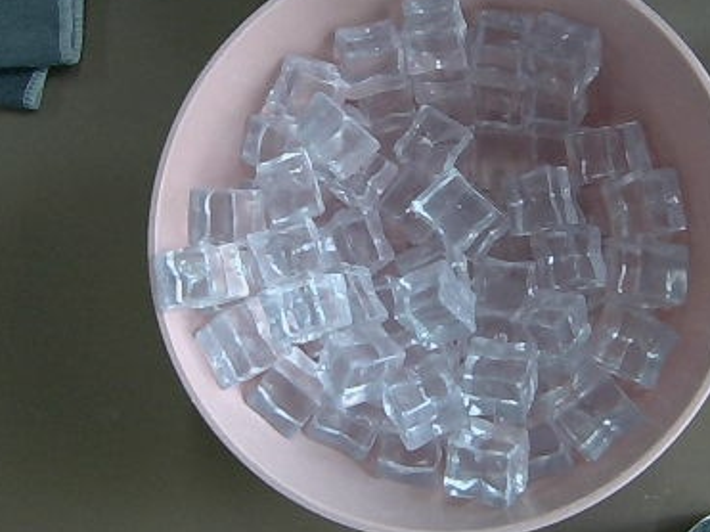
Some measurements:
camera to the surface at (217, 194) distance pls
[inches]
It's 12.7 in away.
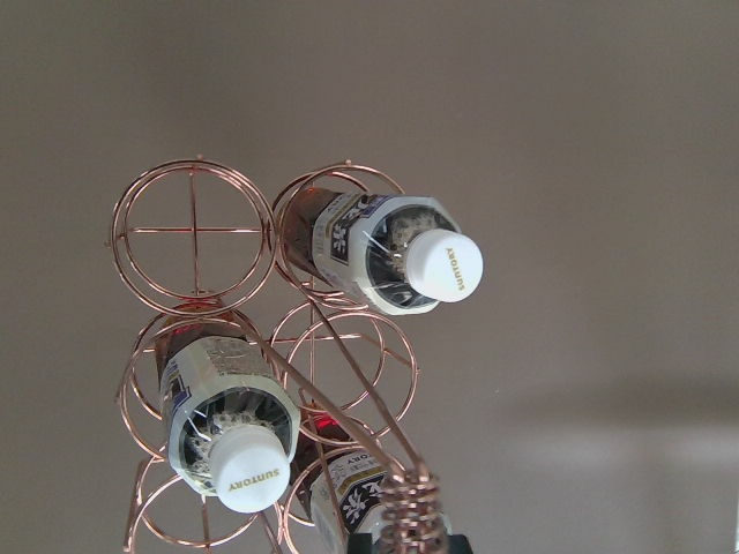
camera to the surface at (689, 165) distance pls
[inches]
It's 23.1 in away.
